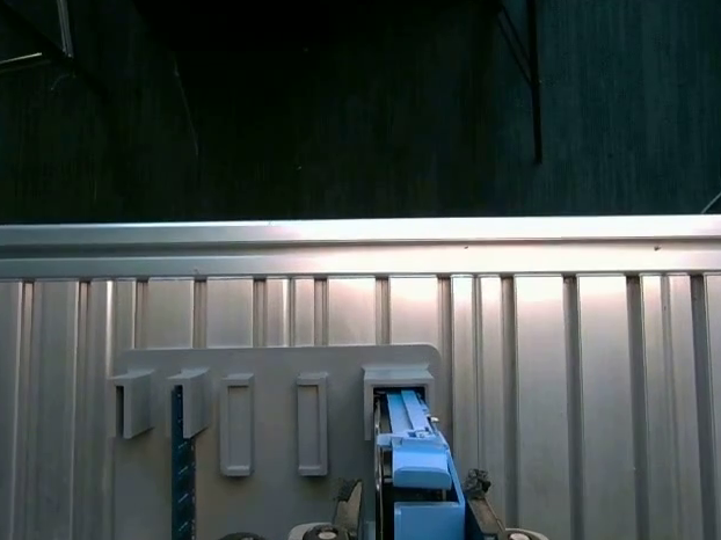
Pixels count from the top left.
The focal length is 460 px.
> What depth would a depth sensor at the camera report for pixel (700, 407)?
11.2 inches
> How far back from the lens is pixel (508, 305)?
11.5 inches
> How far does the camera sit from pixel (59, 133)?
44.0 inches
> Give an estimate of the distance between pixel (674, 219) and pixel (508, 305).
4.7 inches
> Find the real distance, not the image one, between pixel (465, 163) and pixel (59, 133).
39.1 inches
